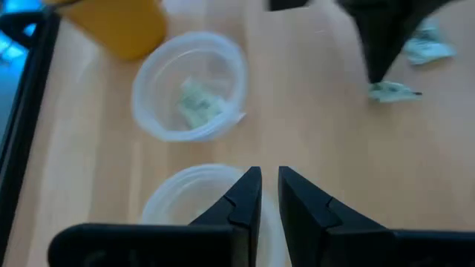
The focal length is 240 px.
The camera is 22 centimeters above the table.
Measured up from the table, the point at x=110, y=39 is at 3 centimeters.
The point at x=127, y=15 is 5 centimeters above the table.
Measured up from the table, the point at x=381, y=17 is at 6 centimeters.
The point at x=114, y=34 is 3 centimeters above the table.
